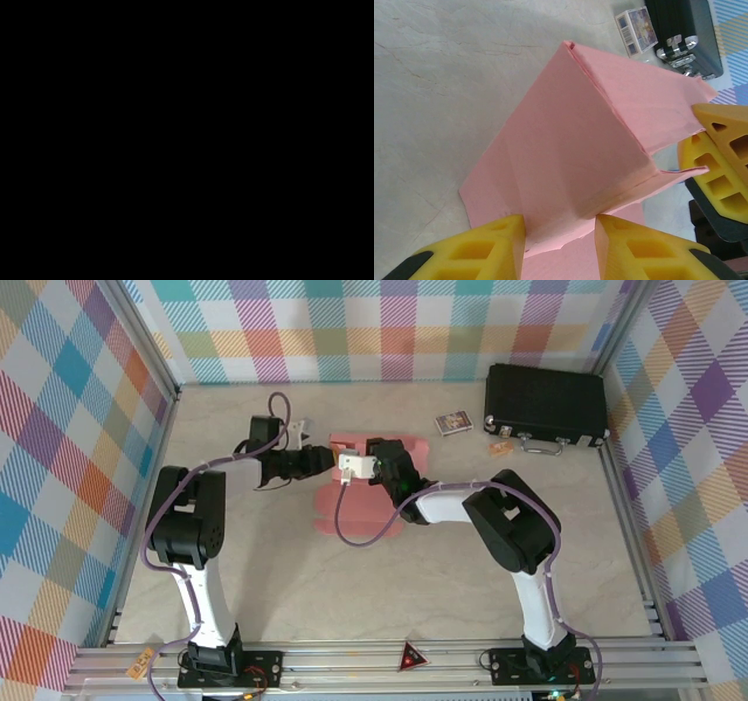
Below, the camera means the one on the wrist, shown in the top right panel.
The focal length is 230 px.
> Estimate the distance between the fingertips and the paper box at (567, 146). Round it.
4 centimeters
